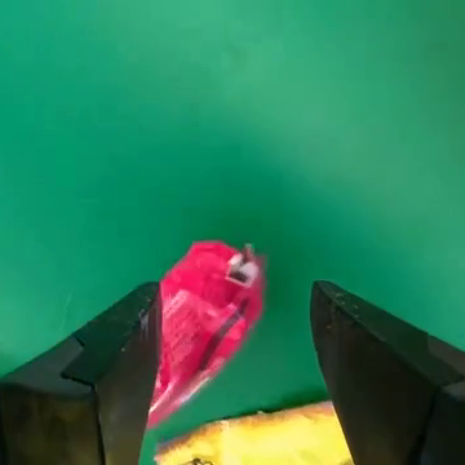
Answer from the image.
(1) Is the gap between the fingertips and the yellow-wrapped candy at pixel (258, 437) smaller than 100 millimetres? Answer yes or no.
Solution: yes
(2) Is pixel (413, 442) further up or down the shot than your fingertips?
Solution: down
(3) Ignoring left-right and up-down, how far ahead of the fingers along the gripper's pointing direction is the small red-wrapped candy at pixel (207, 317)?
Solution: 1.3 centimetres
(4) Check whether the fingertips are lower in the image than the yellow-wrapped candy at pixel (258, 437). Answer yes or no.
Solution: no
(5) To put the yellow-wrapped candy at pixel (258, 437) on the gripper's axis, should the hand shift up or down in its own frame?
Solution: down
